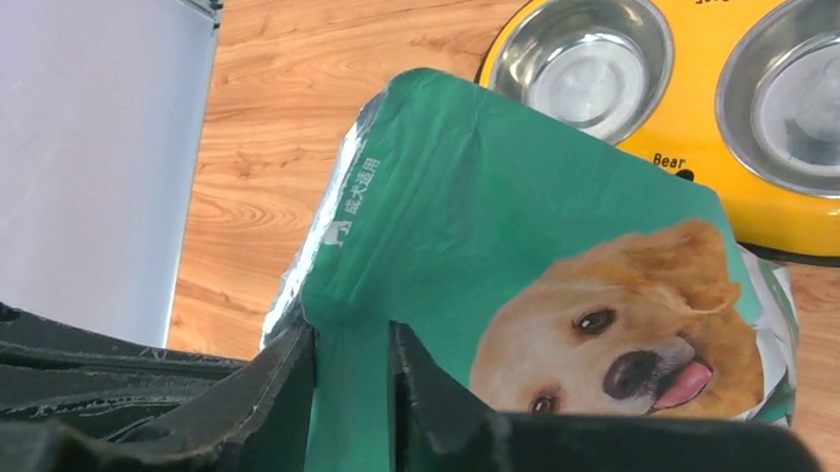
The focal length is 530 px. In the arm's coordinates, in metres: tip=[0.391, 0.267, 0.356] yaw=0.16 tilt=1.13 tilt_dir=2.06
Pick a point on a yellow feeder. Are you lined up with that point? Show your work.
Yellow feeder: at (721, 75)
Where the gripper would land if lowered vertically: (343, 334)
Offset right in the picture: about 0.101 m
Offset up in the picture: about 0.178 m
Picture right, in the arm's axes = (cos(yaw), sin(yaw)) = (cos(0.16), sin(0.16)) = (0.987, 0.159)
Picture up, in the arm's axes = (-sin(yaw), cos(yaw)) = (-0.159, 0.987)
Move = offset right * picture right + offset up * picture up = 0.101 * (0.987, 0.159) + 0.178 * (-0.159, 0.987) = (0.071, 0.192) m
Goal = tip + move = (0.391, 0.267) + (0.071, 0.192) = (0.462, 0.459) m
Length of the move = sqrt(0.071^2 + 0.192^2) = 0.205 m
Lined up (within 0.02 m)? 0.205 >= 0.02, so no
